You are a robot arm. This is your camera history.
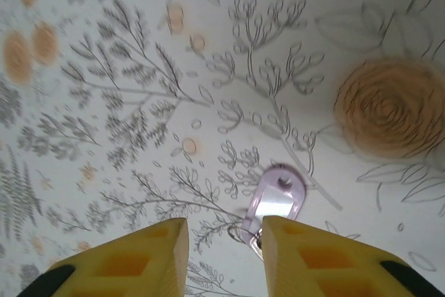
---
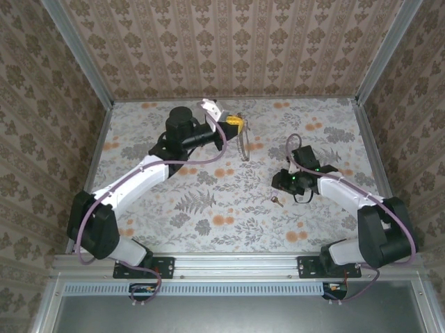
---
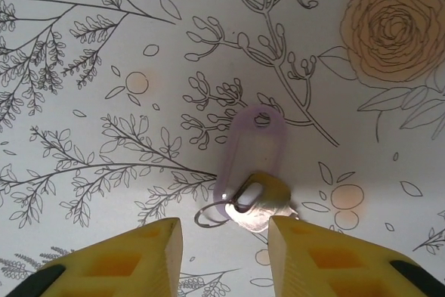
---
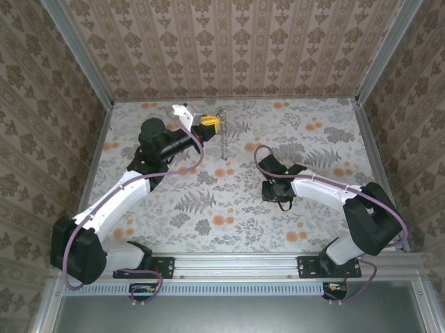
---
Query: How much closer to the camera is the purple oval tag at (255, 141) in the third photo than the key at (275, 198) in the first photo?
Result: 2.3 centimeters
